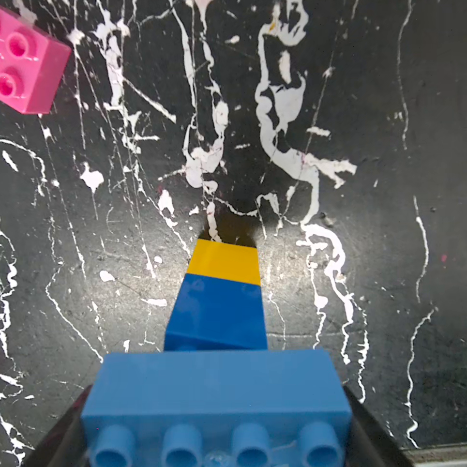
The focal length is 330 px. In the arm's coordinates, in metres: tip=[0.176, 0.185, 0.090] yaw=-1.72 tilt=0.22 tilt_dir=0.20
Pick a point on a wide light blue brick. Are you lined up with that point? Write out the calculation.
Wide light blue brick: at (215, 388)
Going straight down, the gripper lands at: (224, 400)
Error right in the image ≈ -0.001 m
Error up in the image ≈ 0.018 m
Image right, in the arm's axes = (cos(yaw), sin(yaw)) = (cos(-1.72), sin(-1.72)) = (-0.149, -0.989)
Image up, in the arm's axes = (-sin(yaw), cos(yaw)) = (0.989, -0.149)
Move = error right · image right + error up · image up = -0.001 · (-0.149, -0.989) + 0.018 · (0.989, -0.149) = (0.018, -0.002) m
Goal = tip + move = (0.176, 0.185) + (0.018, -0.002) = (0.194, 0.183) m
Distance to move = √(0.018² + (-0.002)²) = 0.018 m
Lined up (within 0.02 m)? 0.018 < 0.02, so yes
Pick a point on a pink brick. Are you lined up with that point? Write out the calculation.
Pink brick: at (13, 55)
Going straight down, the gripper lands at: (224, 400)
Error right in the image ≈ -0.092 m
Error up in the image ≈ 0.097 m
Image right, in the arm's axes = (cos(yaw), sin(yaw)) = (cos(-1.72), sin(-1.72)) = (-0.149, -0.989)
Image up, in the arm's axes = (-sin(yaw), cos(yaw)) = (0.989, -0.149)
Move = error right · image right + error up · image up = -0.092 · (-0.149, -0.989) + 0.097 · (0.989, -0.149) = (0.110, 0.077) m
Goal = tip + move = (0.176, 0.185) + (0.110, 0.077) = (0.286, 0.262) m
Distance to move = √(0.110² + 0.077²) = 0.134 m
Lined up (within 0.02 m)? 0.134 ≥ 0.02, so no
